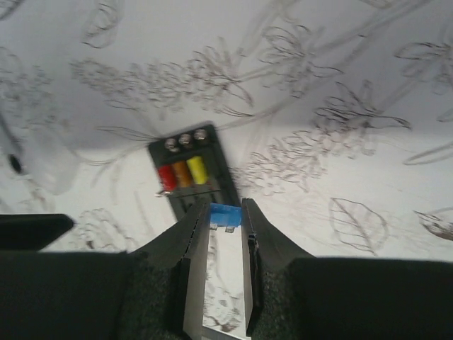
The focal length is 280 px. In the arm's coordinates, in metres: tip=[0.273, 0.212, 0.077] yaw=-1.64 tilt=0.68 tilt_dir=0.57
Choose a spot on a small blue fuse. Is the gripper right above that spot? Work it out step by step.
Small blue fuse: at (226, 215)
Where the gripper would land: (221, 202)
Error right in the picture ≈ 0.004 m
Error up in the picture ≈ -0.007 m
Picture right, in the arm's axes = (cos(yaw), sin(yaw)) = (cos(-1.64), sin(-1.64)) = (-0.069, -0.998)
Picture up, in the arm's axes = (-sin(yaw), cos(yaw)) = (0.998, -0.069)
Move = error right × picture right + error up × picture up = 0.004 × (-0.069, -0.998) + (-0.007) × (0.998, -0.069) = (-0.007, -0.004) m
Goal = tip + move = (0.273, 0.212) + (-0.007, -0.004) = (0.266, 0.208) m
Length of the move = √((-0.007)² + (-0.004)²) = 0.008 m
Lined up (within 0.02 m)? 0.008 < 0.02, so yes
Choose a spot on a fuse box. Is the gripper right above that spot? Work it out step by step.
Fuse box: at (191, 173)
Where the gripper would land: (221, 202)
Error right in the picture ≈ -0.047 m
Error up in the picture ≈ -0.005 m (measured in the arm's xy plane; from this camera angle, the point appears above the landing spot)
Picture right, in the arm's axes = (cos(yaw), sin(yaw)) = (cos(-1.64), sin(-1.64)) = (-0.069, -0.998)
Picture up, in the arm's axes = (-sin(yaw), cos(yaw)) = (0.998, -0.069)
Move = error right × picture right + error up × picture up = -0.047 × (-0.069, -0.998) + (-0.005) × (0.998, -0.069) = (-0.002, 0.047) m
Goal = tip + move = (0.273, 0.212) + (-0.002, 0.047) = (0.271, 0.259) m
Length of the move = √((-0.002)² + 0.047²) = 0.047 m
Lined up (within 0.02 m)? 0.047 ≥ 0.02, so no
